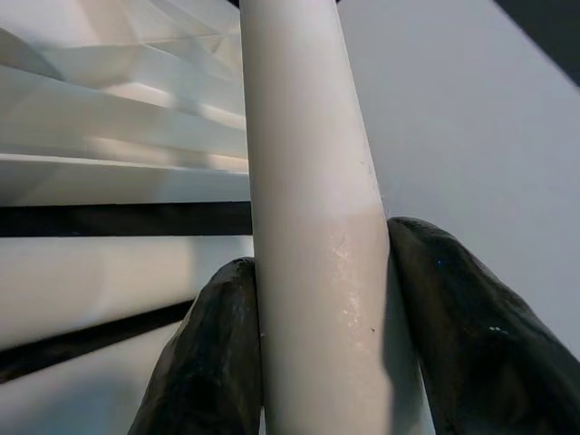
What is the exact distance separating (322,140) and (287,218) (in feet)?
0.07

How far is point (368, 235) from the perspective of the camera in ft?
0.26

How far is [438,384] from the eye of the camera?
2.54 inches

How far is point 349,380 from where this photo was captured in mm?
69

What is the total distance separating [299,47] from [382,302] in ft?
0.23

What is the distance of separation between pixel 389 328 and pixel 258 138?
2.16 inches

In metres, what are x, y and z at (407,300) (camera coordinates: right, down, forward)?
(0.024, 0.018, 0.075)

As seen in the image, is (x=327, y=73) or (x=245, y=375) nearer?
(x=245, y=375)

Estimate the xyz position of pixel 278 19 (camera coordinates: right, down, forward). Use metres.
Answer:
(-0.003, -0.056, 0.106)

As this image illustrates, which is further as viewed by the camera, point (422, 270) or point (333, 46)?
point (333, 46)

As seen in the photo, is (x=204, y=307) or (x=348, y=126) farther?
(x=348, y=126)

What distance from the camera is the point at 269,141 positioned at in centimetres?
9.1

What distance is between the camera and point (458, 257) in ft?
0.22

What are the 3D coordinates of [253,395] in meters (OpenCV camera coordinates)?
(-0.007, 0.034, 0.068)

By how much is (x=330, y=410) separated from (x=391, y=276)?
0.095 feet

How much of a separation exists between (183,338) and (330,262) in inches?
1.27

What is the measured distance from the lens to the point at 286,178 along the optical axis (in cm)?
8.4

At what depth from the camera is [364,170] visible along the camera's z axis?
9.0cm

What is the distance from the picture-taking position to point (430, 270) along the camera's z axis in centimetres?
6.7

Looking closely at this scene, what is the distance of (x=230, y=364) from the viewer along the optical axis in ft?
0.20
